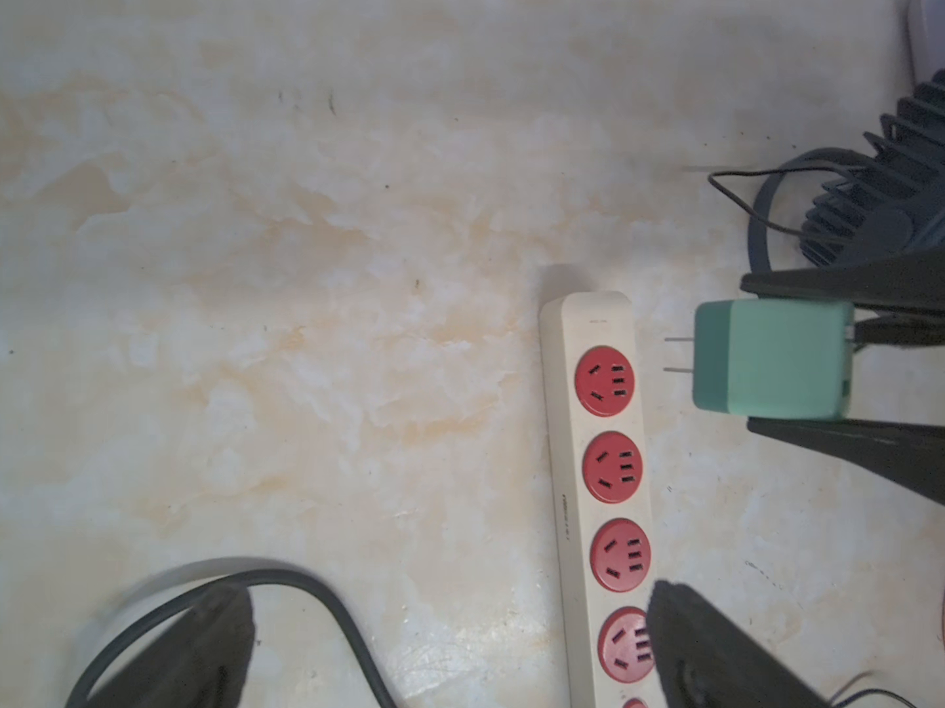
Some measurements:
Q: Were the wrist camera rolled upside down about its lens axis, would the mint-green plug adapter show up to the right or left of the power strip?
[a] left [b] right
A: [a] left
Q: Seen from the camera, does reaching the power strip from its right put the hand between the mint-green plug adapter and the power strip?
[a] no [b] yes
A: [b] yes
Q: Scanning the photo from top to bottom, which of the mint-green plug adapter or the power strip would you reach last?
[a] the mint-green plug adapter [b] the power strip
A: [b] the power strip
